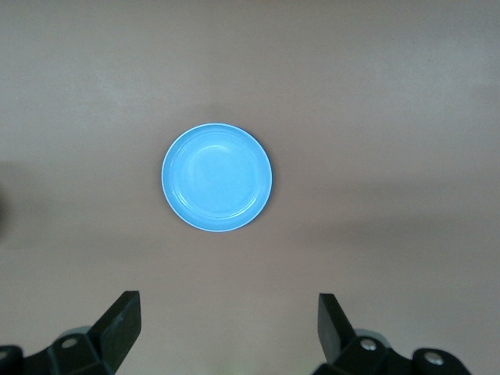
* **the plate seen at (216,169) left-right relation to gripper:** Left
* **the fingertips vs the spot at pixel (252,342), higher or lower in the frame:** Higher
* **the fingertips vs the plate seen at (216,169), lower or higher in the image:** Lower
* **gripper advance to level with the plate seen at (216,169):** 408 mm
